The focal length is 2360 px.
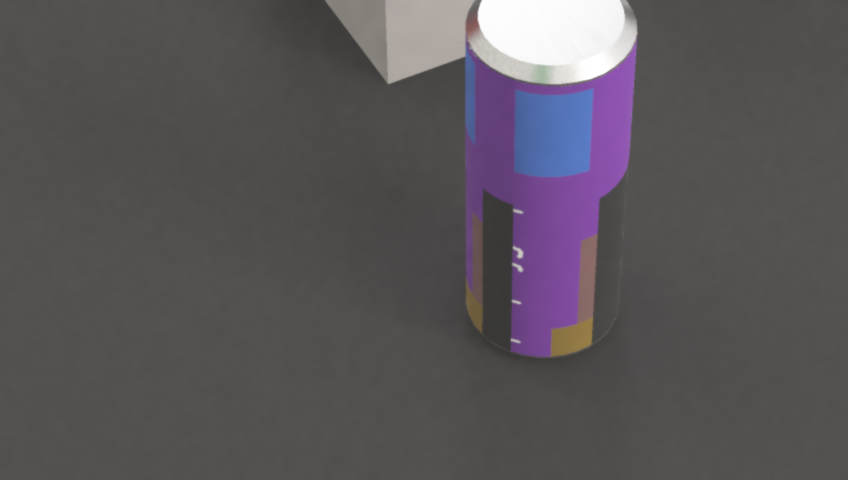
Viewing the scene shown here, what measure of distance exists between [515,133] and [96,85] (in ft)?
0.775

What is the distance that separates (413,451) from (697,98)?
0.658ft

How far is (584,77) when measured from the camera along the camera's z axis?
2.334ft

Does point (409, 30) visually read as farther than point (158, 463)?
Yes

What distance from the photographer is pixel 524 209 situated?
75.1 centimetres

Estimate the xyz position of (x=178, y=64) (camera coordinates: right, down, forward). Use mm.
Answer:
(-95, -68, 913)

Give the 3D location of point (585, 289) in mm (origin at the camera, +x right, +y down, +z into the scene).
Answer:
(53, 16, 781)

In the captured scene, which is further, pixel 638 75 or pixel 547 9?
pixel 638 75

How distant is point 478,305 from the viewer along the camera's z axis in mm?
800

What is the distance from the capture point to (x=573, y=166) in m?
0.737

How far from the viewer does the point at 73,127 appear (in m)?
0.890

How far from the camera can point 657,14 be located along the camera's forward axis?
929 millimetres

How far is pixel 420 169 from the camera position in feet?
2.858

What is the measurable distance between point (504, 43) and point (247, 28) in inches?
9.10

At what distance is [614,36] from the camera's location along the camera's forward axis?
2.358 ft

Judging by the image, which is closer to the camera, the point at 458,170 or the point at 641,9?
the point at 458,170

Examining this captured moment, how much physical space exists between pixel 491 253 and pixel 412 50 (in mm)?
147
